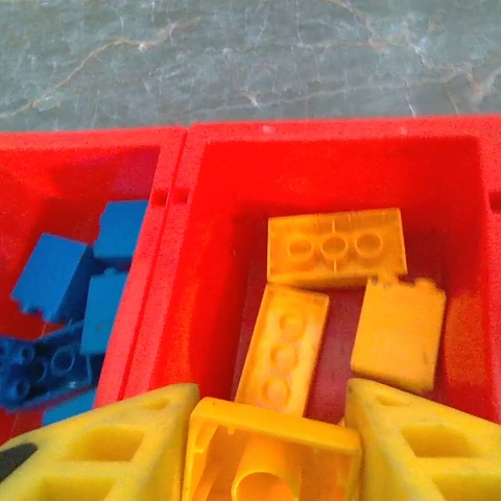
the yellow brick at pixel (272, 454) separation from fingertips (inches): 0.7
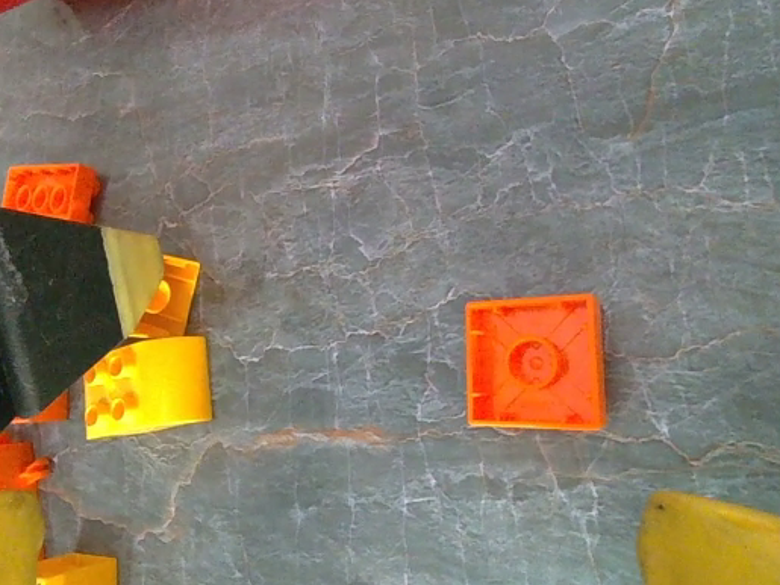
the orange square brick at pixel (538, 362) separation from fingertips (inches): 3.0
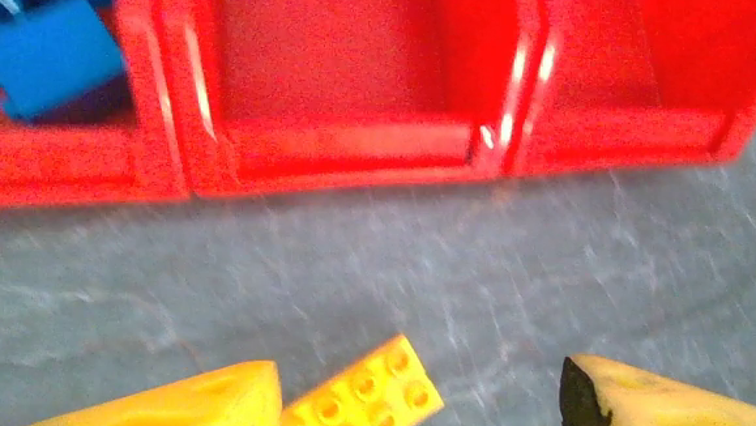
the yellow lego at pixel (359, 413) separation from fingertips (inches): 4.7
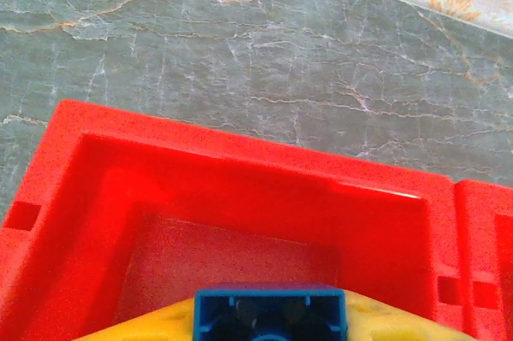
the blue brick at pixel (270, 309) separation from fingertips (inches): 0.5
